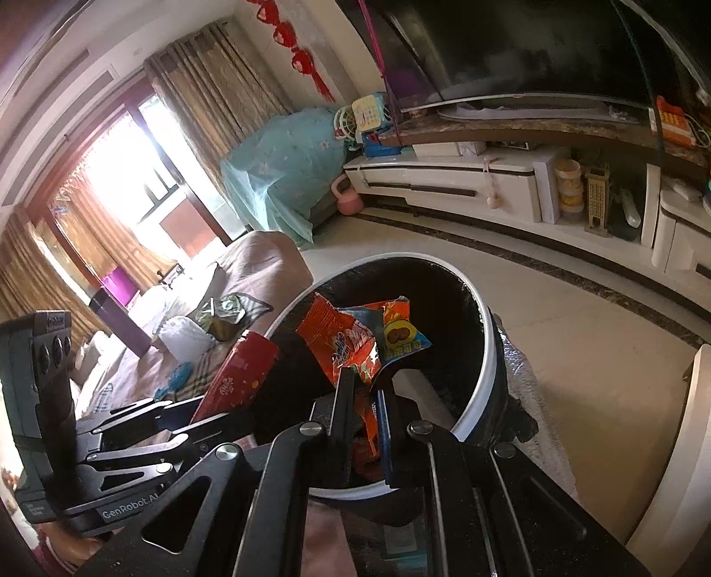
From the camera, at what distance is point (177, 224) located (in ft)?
9.64

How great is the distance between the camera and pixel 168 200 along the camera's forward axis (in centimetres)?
284.2

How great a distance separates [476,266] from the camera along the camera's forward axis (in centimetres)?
88.9

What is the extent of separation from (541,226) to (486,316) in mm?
805

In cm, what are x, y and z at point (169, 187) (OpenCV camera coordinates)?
(-260.3, -159.3, 278.9)

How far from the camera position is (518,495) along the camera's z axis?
0.05 metres

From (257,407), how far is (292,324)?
0.293ft

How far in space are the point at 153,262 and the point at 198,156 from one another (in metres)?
2.03

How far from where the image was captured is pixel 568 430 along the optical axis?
0.41 m

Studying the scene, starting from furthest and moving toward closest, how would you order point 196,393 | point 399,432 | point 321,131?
1. point 321,131
2. point 196,393
3. point 399,432

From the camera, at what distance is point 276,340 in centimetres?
25.1

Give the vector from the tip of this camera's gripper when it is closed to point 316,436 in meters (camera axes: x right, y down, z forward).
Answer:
(-0.014, 0.003, -0.055)

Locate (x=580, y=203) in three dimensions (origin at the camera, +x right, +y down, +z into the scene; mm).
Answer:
(664, -305, 585)

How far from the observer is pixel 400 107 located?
3.435 feet

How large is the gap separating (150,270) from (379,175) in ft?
11.28

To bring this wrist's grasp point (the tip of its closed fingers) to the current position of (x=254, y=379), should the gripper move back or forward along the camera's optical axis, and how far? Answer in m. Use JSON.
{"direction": "forward", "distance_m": 0.030}

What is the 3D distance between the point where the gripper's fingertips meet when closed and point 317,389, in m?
0.15

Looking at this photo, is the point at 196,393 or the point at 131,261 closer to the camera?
the point at 196,393

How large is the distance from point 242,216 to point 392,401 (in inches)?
91.69

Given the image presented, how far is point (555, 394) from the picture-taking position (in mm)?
485

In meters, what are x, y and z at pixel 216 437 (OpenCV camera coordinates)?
(-0.078, 0.072, 0.120)

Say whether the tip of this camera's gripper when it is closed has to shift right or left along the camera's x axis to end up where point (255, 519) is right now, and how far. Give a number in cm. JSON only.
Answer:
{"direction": "left", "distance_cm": 2.4}

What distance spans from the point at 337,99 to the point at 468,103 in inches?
38.74

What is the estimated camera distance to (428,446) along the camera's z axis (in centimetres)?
7.0

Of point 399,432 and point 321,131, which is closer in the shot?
point 399,432

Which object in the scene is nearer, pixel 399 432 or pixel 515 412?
pixel 399 432

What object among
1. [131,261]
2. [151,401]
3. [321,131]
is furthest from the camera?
[131,261]
